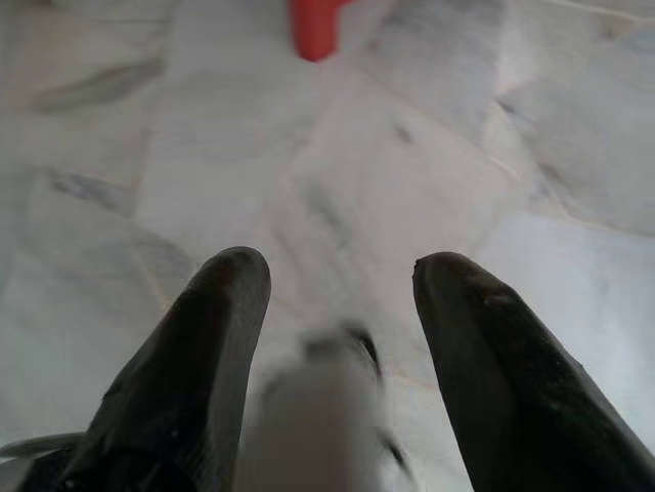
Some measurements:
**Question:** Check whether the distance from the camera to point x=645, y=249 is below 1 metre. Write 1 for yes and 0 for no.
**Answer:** 1

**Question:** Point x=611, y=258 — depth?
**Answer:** 0.610 metres.

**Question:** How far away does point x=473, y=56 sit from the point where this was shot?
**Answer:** 0.643 metres.

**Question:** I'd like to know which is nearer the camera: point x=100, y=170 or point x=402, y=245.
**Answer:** Point x=402, y=245.

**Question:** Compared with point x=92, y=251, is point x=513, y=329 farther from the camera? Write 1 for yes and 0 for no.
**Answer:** 0

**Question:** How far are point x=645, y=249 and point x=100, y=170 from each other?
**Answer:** 0.948 metres.

